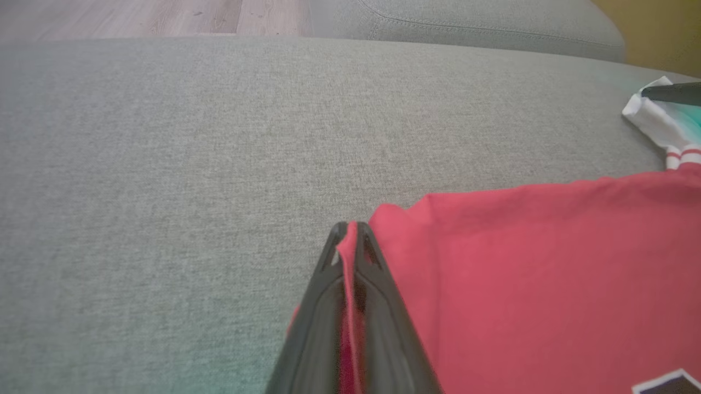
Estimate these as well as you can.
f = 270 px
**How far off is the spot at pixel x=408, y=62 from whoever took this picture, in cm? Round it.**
22

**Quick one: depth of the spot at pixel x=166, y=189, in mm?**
129

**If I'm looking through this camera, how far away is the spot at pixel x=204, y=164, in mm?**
139

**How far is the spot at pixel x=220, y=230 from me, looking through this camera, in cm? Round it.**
12

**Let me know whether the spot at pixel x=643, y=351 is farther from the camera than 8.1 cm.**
yes

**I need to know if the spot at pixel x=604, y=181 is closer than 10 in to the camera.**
yes

